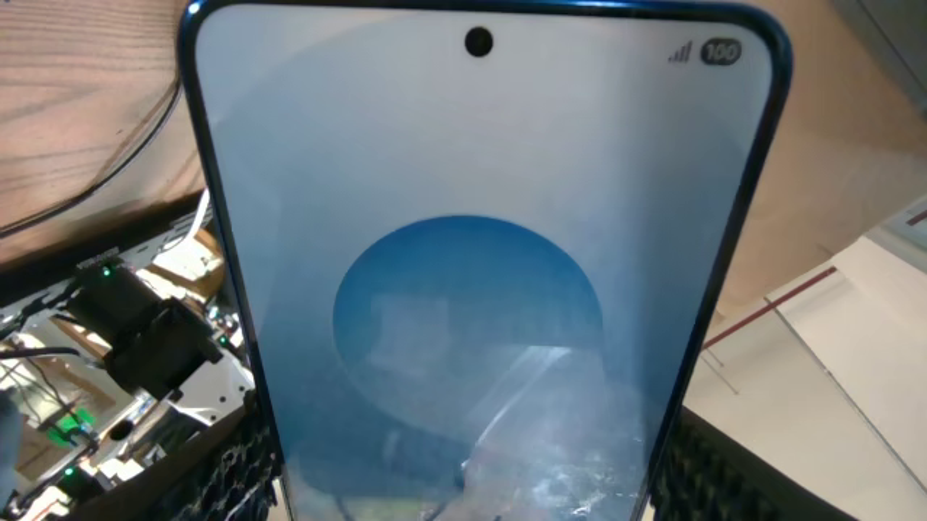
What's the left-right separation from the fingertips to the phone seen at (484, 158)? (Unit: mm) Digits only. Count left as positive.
-4

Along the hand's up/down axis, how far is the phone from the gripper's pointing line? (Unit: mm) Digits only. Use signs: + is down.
-55

